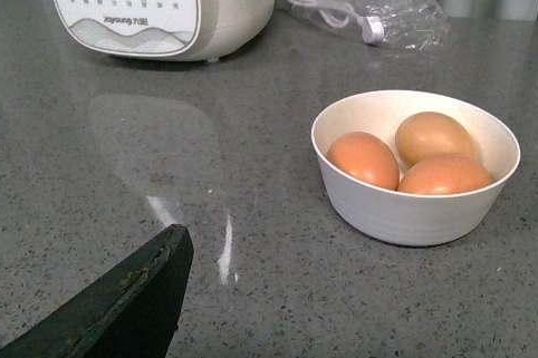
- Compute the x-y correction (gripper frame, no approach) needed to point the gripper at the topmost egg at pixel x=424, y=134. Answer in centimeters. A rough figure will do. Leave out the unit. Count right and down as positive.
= 5, 7
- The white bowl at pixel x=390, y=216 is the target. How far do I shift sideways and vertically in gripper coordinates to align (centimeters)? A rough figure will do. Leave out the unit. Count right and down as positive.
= 2, 8
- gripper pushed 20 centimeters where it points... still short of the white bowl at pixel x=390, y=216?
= nope
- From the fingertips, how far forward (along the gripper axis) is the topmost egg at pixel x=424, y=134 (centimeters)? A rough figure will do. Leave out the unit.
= 16
